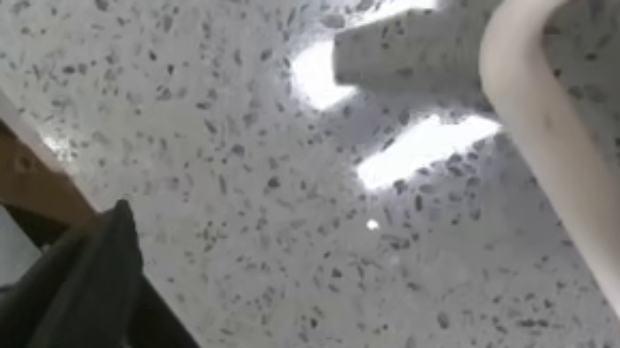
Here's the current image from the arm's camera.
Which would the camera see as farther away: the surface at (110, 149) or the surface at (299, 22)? surface at (110, 149)
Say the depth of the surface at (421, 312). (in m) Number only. 0.183
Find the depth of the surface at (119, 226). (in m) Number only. 0.119
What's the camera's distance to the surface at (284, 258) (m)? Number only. 0.192
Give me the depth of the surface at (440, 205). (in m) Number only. 0.168
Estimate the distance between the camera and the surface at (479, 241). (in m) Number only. 0.168
